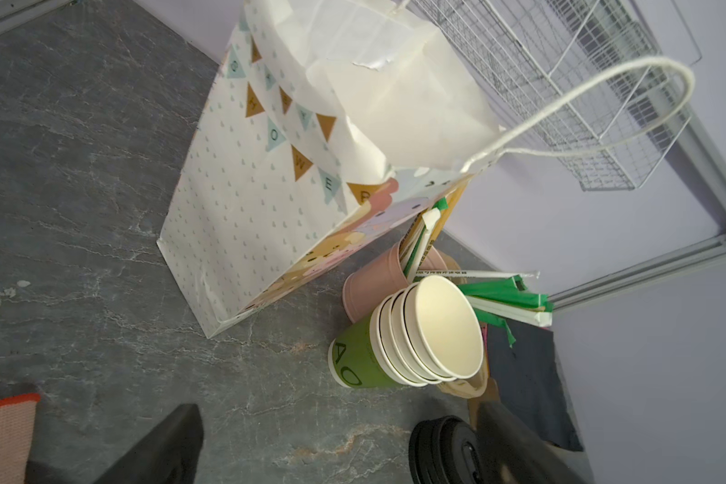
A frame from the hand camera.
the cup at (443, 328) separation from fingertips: 233 mm.
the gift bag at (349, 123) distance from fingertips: 101 mm.
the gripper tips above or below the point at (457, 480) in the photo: Above.
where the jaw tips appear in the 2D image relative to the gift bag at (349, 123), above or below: Below.
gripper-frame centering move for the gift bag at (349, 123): Right 7 mm, up 74 mm.
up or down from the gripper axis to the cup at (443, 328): Down.
